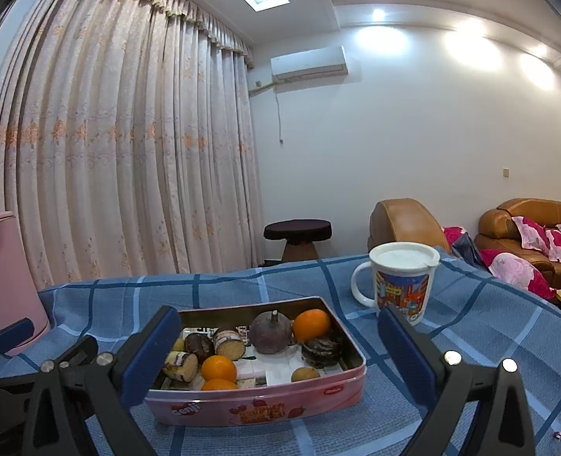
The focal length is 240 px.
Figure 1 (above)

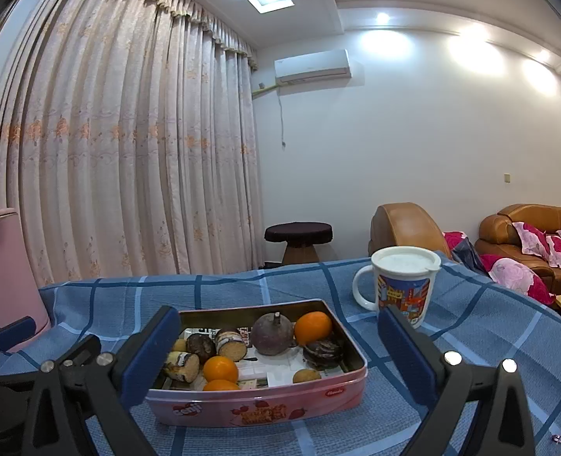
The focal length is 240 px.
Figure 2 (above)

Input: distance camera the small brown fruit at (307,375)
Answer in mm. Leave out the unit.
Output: 192
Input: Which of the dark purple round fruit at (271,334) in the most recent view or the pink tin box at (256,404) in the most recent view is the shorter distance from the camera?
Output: pink tin box
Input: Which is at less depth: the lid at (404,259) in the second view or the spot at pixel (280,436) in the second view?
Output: spot at pixel (280,436) in the second view
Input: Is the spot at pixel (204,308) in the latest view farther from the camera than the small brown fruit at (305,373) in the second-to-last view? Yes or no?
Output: Yes
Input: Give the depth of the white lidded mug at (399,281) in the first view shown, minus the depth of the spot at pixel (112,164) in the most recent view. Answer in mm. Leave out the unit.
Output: -760
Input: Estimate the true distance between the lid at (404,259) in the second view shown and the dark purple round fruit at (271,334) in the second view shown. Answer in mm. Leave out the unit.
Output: 201
